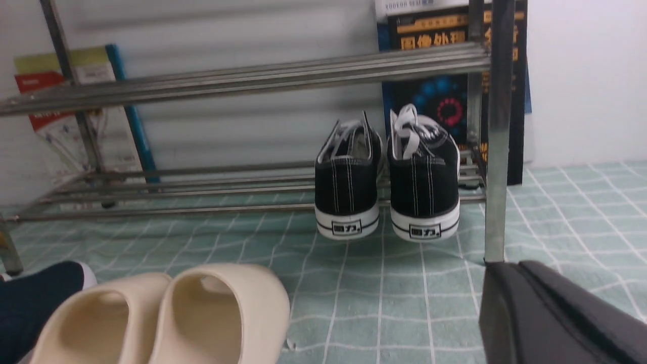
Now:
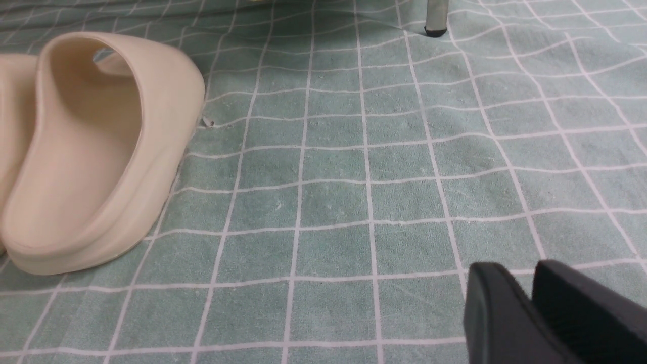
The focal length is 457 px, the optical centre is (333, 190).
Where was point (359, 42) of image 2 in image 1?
[424, 268]
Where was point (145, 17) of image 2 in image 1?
[241, 233]
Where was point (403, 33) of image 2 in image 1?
[464, 263]
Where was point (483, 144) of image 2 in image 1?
out of view
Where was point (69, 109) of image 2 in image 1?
[179, 330]
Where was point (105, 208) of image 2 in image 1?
out of view
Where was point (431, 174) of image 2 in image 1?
out of view
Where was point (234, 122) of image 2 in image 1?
[314, 347]
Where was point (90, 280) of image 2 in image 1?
out of view
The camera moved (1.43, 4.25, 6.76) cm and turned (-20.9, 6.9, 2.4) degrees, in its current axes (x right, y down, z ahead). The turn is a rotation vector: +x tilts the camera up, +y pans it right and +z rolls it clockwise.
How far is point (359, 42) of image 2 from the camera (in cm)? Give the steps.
Match in image 1: (424, 268)
Lens distortion: small
With the camera's turn undone = (424, 268) rotated by (20.9, -6.9, -2.4) degrees = (367, 97)
Shift in y = 97 − 42 = 55 px
Pixels from centre = 97 − 190 = -93 px
Depth = (focal length × move down − pixels from centre × move ahead) / shift = (457 × 4.25 − (-93) × 6.76) / 55 = (1942.25 − (-628.68)) / 55 = 2570.93 / 55 = 46.7 cm
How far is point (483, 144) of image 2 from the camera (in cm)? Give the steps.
Match in image 1: out of view, so can't triangulate
Depth ≈ 33.8 cm
